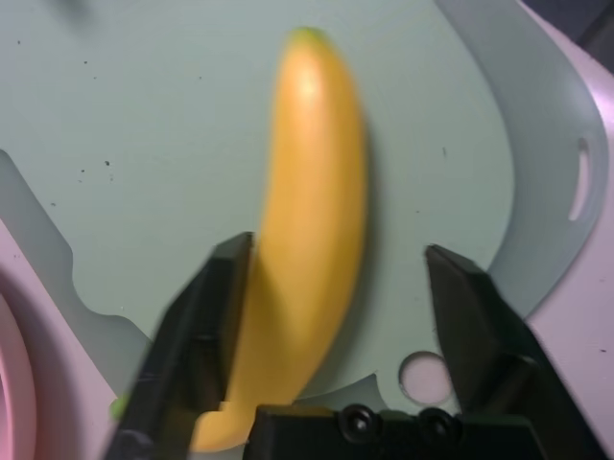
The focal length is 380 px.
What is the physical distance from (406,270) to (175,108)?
117 millimetres

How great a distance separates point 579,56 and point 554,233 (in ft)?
0.195

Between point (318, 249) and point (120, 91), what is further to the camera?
point (120, 91)

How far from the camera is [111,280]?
0.167 m

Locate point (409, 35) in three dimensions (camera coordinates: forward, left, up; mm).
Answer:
(138, -37, 72)

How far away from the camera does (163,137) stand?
0.536 feet

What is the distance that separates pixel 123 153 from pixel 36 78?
6.6cm

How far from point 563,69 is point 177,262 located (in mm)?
159

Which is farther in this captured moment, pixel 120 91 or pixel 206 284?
pixel 120 91

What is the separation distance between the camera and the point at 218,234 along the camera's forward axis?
15.4 centimetres

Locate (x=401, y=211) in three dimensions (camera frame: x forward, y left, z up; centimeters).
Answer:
(13.7, -3.4, 0.8)

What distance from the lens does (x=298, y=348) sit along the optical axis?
0.123m

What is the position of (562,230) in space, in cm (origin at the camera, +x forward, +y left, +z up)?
(12.5, -8.5, 0.1)

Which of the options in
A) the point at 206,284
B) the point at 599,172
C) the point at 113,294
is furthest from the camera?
the point at 113,294

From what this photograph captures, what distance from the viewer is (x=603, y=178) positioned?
122 millimetres

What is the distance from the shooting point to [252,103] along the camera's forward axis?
15.3 centimetres

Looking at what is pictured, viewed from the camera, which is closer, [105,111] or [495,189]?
[495,189]

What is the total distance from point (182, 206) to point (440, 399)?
12.3 cm

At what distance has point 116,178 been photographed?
0.169 metres

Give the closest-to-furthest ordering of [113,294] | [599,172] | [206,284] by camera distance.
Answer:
[206,284]
[599,172]
[113,294]

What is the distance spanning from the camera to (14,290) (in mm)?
181

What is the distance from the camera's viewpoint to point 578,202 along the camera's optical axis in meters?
0.124

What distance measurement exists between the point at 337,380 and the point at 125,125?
0.142 m
